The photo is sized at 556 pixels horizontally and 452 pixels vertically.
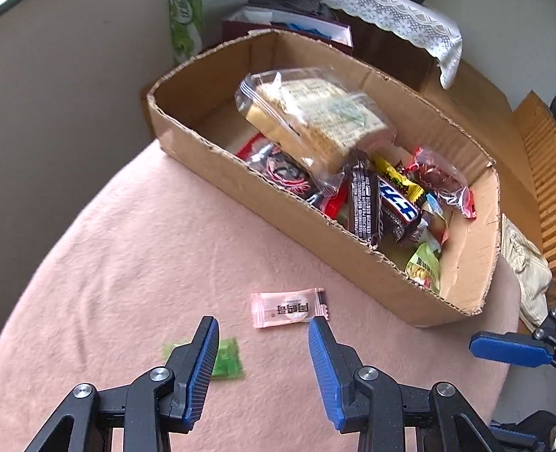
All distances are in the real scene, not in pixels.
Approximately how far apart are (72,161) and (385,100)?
2.235 feet

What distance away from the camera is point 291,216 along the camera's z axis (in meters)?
0.152

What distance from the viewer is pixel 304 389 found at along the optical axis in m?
0.145

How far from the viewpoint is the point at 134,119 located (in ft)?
2.126

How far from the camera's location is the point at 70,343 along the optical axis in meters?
0.128

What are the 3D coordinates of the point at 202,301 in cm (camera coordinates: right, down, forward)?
(-4.8, 4.7, 16.0)

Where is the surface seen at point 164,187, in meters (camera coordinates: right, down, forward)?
(-0.087, -0.031, 0.193)

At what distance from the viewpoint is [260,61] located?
23.9 cm

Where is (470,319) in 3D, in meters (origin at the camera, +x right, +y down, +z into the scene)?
(0.174, 0.077, 0.182)

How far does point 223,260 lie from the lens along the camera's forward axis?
175mm

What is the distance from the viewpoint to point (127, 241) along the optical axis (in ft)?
0.554

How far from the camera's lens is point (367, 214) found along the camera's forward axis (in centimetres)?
15.6

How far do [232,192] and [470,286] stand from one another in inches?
6.93

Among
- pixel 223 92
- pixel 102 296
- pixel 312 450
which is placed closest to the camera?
pixel 312 450

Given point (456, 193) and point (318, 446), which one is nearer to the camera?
point (318, 446)

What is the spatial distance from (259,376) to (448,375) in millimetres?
154

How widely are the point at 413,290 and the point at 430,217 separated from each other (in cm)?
8.6

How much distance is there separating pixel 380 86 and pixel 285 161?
13.4 centimetres

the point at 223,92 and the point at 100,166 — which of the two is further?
the point at 100,166

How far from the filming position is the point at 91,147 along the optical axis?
55.7 centimetres

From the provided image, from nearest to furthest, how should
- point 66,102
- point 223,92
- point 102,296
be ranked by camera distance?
point 102,296 < point 223,92 < point 66,102

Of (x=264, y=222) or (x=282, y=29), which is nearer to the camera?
(x=264, y=222)

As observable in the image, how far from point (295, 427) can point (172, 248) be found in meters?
0.145
